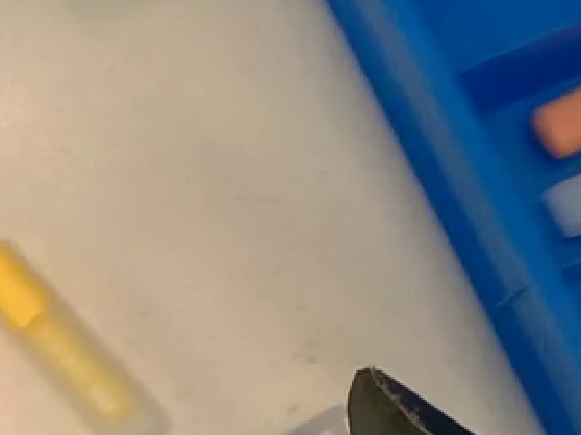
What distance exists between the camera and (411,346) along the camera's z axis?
13.71 inches

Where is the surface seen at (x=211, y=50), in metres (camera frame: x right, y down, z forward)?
(-0.038, -0.078, 0.394)

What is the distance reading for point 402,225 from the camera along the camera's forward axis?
365 mm

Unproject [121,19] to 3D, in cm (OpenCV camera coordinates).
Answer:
(-8.3, -9.6, 40.1)

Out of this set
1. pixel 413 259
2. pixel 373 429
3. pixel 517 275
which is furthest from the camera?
pixel 413 259

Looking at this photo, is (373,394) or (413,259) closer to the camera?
(373,394)

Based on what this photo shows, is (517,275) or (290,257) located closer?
(517,275)

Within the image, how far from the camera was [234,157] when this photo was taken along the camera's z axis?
0.377 metres

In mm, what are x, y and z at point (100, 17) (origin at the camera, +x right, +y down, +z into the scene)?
(-93, -98, 402)

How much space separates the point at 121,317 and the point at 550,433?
18.4cm

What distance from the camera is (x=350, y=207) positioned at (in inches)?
14.50

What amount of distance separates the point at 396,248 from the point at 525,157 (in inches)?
2.67

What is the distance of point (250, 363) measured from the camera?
1.140ft

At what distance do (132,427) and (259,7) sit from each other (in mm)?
206

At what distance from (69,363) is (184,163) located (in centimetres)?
10.6

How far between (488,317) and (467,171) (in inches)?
3.20

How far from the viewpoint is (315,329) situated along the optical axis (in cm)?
35.1

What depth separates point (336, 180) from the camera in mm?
372

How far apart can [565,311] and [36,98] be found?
25.7 centimetres

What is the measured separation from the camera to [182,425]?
33.9cm

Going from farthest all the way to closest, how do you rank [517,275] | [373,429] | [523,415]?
[523,415]
[517,275]
[373,429]

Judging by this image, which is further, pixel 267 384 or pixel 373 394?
pixel 267 384

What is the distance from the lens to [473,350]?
0.347 metres
